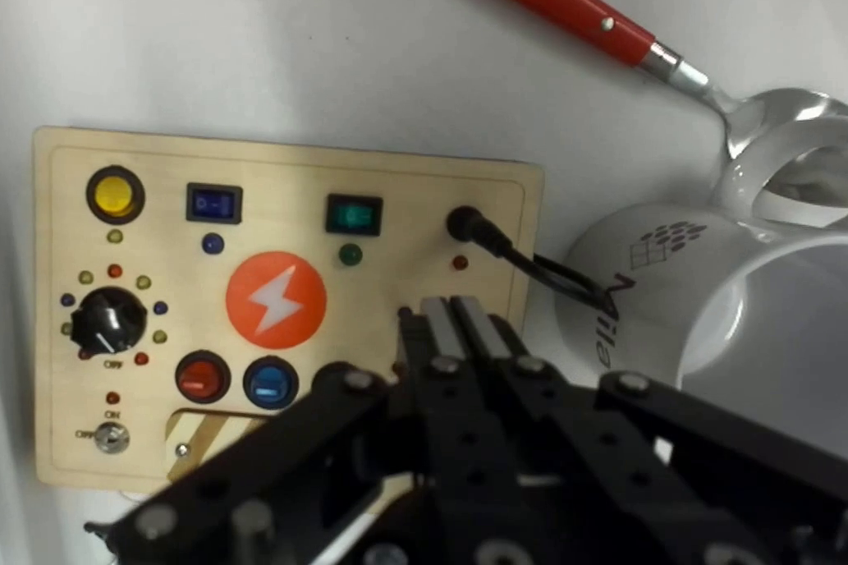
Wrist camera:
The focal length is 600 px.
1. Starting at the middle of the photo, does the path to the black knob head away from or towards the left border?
towards
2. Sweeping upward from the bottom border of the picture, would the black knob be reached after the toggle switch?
yes
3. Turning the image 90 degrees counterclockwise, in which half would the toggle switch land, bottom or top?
bottom
